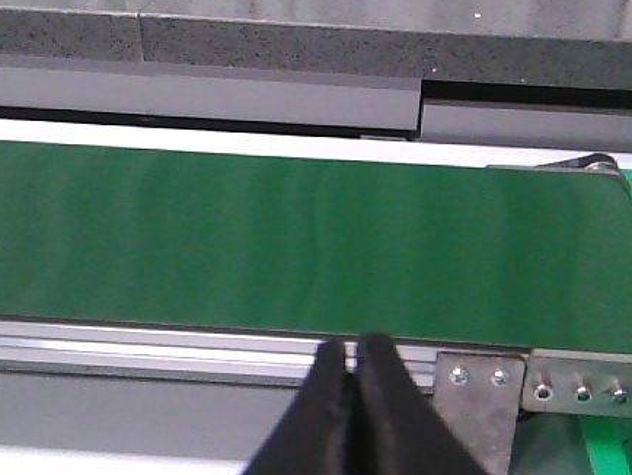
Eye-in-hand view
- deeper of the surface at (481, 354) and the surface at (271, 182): the surface at (271, 182)
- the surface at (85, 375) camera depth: 34.5 cm
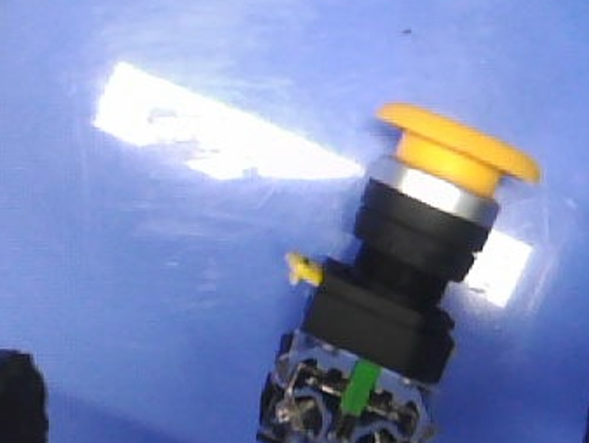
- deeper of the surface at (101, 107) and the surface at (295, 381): the surface at (101, 107)
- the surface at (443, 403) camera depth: 20.7 cm
